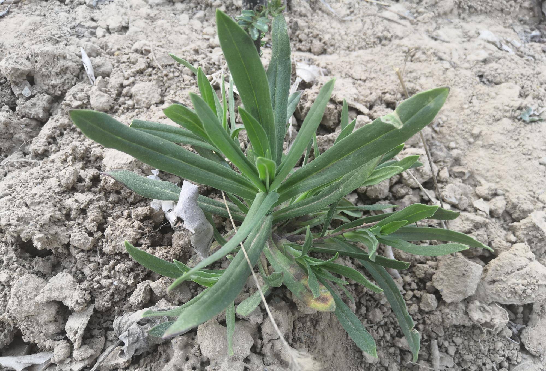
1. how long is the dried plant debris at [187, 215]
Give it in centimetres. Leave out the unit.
4.9
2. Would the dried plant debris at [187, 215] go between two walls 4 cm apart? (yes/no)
yes
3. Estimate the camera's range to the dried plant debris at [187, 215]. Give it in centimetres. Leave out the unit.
19.7
